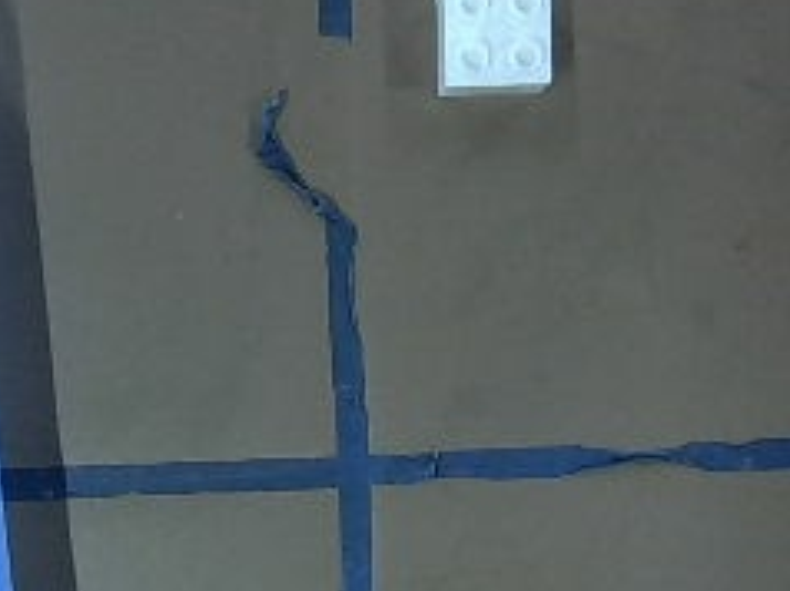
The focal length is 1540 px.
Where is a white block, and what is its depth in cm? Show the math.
Position in the image: (496, 18)
Opposite edges: (439, 36), (552, 36)
Size in the image = 552 − 439 = 113 px
Actual size ≈ 3.3 cm
Distance = focal length × actual size ÷ size in the image = 1540 × 3.3 ÷ 113 = 45.0 cm
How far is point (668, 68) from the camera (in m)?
0.476
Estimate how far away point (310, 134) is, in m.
0.478
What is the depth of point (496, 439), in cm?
48.6
